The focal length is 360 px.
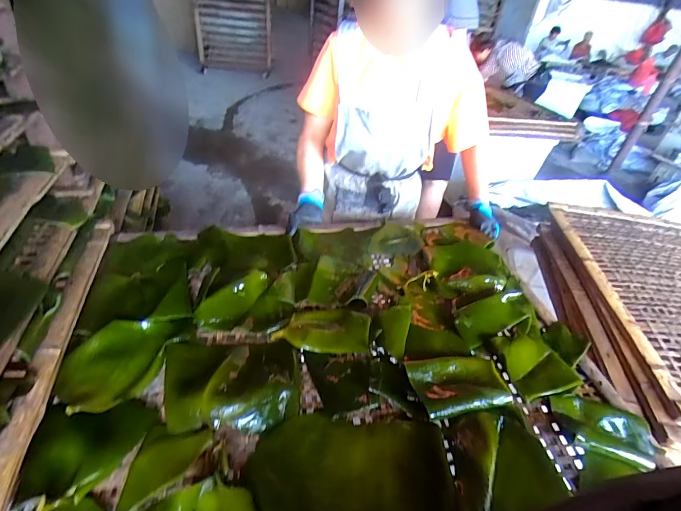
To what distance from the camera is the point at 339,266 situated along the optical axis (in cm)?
85.7

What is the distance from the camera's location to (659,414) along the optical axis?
2.265 feet

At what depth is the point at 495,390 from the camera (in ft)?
1.95

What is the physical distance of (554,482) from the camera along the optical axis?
1.693ft

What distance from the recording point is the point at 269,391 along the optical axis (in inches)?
22.11

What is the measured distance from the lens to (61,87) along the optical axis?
125.1 cm

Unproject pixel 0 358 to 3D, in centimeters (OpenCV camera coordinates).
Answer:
(-45.0, 13.7, 47.6)

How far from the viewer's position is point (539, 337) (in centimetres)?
71.6

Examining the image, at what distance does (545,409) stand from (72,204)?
3.367ft

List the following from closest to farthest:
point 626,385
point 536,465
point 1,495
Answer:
point 1,495
point 536,465
point 626,385

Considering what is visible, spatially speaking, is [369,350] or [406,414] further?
[369,350]

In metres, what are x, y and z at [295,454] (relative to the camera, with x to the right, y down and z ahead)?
(-0.064, 0.286, 0.517)

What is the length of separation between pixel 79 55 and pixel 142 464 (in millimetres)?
1216

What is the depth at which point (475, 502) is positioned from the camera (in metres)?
0.49

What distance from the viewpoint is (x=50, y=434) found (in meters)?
0.53

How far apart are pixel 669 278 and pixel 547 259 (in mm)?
327

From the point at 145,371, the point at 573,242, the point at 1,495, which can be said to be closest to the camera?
the point at 1,495

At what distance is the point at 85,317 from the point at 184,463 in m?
0.37

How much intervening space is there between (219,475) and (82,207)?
0.64 metres

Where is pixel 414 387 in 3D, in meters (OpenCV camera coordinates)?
(0.125, 0.223, 0.607)

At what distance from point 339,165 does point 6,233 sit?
76.3cm

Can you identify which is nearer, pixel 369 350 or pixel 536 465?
pixel 536 465
